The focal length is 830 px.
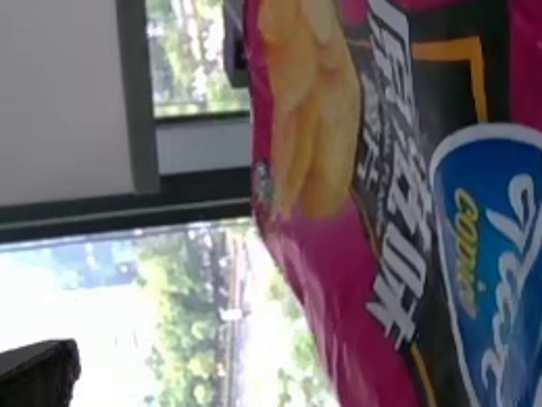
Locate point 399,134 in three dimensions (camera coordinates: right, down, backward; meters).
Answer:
(0.020, -0.010, -0.128)

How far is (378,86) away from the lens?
136 millimetres

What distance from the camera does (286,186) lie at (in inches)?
7.55

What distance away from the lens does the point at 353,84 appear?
148 mm

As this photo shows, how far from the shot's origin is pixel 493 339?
0.103 meters

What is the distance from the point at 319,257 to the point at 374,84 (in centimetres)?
4.8

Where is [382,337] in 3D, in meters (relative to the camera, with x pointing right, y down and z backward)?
(0.020, 0.024, -0.145)

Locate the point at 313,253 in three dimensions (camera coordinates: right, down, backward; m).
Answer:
(0.009, 0.011, -0.179)

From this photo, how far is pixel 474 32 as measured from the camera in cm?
10.1

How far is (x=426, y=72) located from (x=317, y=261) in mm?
69

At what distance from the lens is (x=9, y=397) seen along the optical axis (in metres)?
0.081

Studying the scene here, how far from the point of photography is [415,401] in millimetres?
132

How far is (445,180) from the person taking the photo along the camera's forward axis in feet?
0.368

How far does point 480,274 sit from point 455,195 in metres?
0.011

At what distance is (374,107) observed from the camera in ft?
0.457
